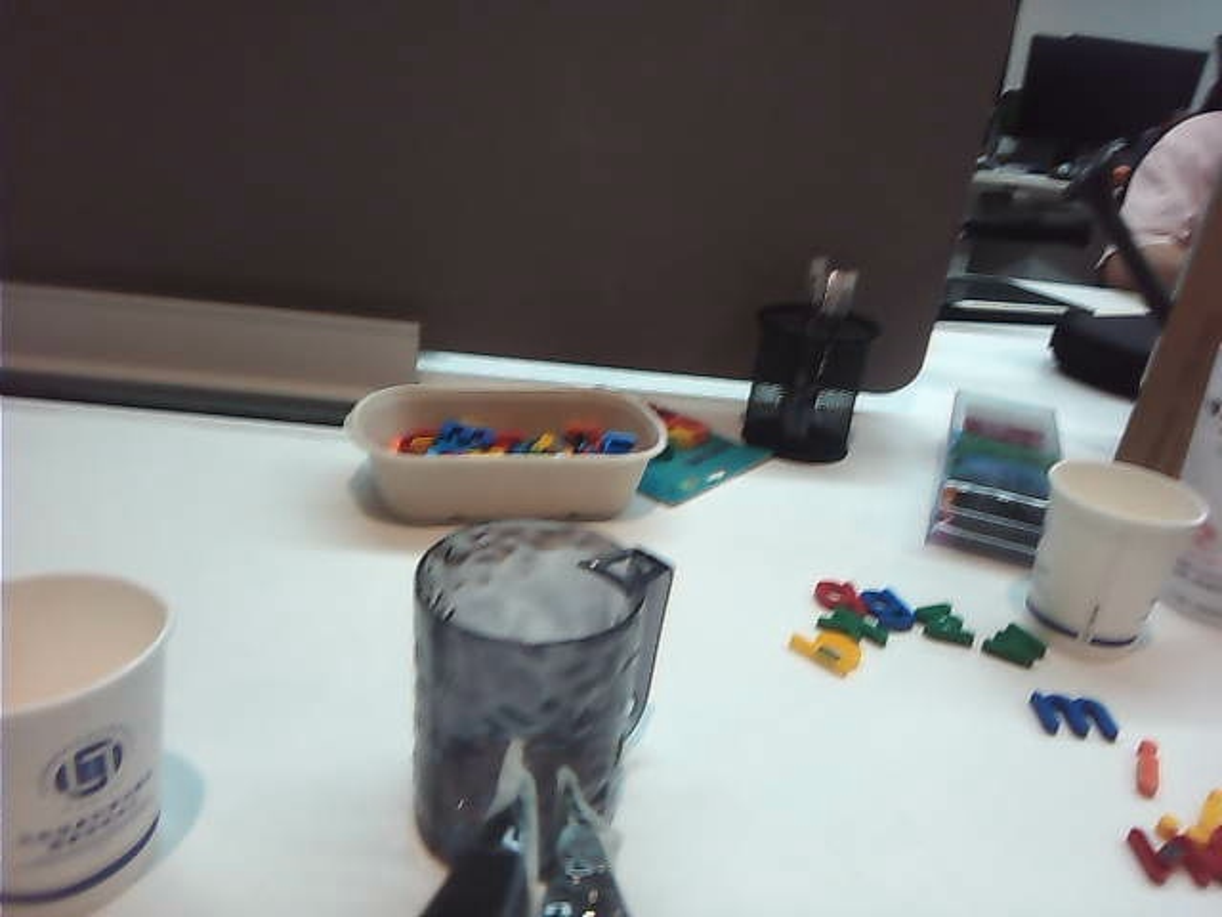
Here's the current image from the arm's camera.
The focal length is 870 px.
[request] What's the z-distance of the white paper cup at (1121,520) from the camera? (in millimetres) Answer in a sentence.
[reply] Along the camera's viewing axis, the white paper cup at (1121,520) is 410 millimetres out.
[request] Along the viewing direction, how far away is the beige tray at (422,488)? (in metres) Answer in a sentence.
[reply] Seen from the camera, the beige tray at (422,488) lies at a depth of 0.48 metres.
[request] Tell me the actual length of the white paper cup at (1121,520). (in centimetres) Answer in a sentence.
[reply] The longest side of the white paper cup at (1121,520) is approximately 10 centimetres.
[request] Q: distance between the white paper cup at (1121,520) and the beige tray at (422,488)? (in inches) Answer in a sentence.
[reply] The distance of the white paper cup at (1121,520) from the beige tray at (422,488) is about 14 inches.
